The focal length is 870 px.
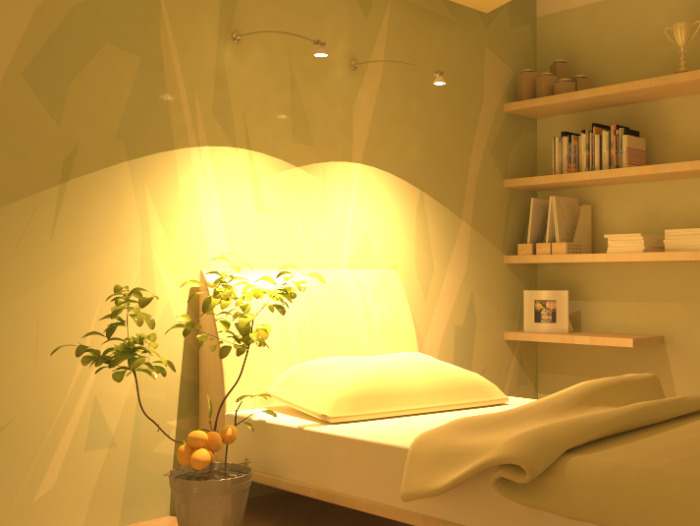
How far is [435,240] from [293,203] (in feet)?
2.89

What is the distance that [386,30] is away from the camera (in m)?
3.98

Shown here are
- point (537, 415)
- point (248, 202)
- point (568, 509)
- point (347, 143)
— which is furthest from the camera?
point (347, 143)

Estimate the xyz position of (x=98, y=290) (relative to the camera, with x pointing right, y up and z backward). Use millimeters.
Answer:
(-854, -94, -3026)

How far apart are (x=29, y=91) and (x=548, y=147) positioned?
2791mm

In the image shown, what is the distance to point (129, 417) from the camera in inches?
122

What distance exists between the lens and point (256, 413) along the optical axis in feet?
10.1

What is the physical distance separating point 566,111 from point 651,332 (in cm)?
123

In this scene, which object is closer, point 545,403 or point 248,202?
point 545,403

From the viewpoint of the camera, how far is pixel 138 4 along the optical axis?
3.14 metres

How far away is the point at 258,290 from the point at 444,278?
144 centimetres

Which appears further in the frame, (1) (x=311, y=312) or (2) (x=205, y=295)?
(1) (x=311, y=312)

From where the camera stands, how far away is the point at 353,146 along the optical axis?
3.83 metres

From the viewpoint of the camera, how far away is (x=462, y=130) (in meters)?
4.33

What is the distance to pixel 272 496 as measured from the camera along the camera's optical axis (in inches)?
136

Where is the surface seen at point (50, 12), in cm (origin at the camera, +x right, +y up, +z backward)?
(-98, 82, -293)

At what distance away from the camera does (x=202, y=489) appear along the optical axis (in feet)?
8.65

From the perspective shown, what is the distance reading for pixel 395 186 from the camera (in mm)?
3999

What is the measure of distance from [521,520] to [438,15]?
9.10 feet

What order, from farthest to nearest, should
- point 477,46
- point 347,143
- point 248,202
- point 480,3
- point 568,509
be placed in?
point 477,46 → point 480,3 → point 347,143 → point 248,202 → point 568,509

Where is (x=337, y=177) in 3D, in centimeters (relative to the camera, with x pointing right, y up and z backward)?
(-5, 37, -376)

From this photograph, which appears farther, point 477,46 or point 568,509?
point 477,46

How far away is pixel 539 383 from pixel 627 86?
167cm
